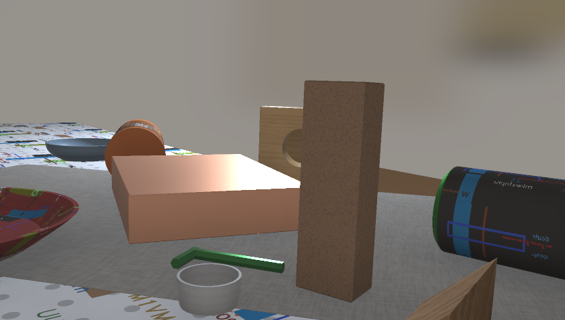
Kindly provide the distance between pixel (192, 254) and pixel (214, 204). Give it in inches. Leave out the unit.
2.3

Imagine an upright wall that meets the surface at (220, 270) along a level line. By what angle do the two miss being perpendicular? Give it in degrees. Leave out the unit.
89

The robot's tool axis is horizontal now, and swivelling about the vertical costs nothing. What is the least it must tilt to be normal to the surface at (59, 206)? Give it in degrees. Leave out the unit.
52

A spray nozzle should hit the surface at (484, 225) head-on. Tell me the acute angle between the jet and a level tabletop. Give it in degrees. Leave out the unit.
1

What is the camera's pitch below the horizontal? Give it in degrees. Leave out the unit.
8

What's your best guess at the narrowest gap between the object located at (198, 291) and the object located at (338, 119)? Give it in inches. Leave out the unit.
1.5

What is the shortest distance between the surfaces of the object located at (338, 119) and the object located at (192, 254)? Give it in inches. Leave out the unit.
0.7

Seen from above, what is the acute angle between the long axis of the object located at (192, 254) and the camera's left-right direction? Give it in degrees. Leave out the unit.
19

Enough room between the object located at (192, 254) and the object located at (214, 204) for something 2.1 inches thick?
no

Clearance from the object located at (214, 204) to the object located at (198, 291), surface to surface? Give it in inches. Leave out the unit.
3.9

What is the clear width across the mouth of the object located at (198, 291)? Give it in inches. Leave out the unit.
1.3

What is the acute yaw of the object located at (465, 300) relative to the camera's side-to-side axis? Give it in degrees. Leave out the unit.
55

